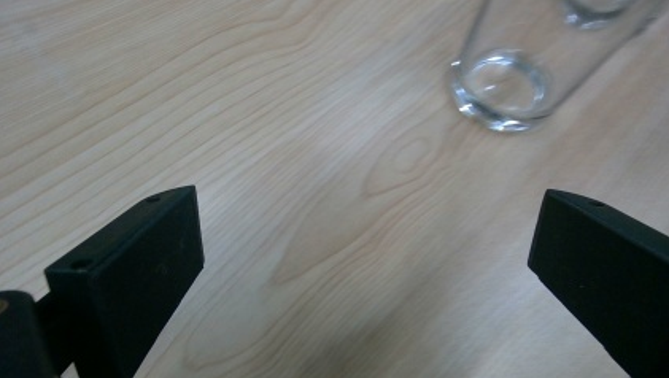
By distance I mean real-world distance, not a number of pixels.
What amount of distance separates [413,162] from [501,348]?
0.286 feet

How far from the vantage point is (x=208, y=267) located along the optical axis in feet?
0.470

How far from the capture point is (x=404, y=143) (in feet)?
0.569

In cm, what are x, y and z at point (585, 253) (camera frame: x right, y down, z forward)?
(5.5, 1.4, 7.6)

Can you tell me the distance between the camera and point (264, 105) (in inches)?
7.12

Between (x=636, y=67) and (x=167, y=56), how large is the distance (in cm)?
27.4

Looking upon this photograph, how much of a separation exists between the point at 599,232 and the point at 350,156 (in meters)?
0.111

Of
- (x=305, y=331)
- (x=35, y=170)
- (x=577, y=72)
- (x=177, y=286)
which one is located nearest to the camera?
(x=177, y=286)

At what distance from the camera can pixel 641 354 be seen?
0.064 m

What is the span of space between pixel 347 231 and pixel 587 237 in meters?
0.092

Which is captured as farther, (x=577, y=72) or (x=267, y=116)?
(x=577, y=72)

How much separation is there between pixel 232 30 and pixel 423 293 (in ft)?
0.588

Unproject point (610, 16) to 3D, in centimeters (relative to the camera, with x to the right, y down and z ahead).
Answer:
(16.1, -10.0, 20.0)

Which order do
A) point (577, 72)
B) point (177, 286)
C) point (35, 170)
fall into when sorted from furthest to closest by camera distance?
1. point (577, 72)
2. point (35, 170)
3. point (177, 286)

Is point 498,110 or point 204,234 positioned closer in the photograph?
point 204,234

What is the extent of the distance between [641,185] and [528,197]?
0.195 feet

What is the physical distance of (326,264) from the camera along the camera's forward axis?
14.6cm

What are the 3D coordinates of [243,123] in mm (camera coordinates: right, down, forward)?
(-46, -34, 175)

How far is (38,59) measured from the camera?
0.621ft

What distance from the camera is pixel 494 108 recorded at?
0.180 metres

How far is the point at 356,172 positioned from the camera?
0.166m

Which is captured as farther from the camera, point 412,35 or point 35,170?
point 412,35

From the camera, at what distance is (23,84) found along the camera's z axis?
18.1 centimetres
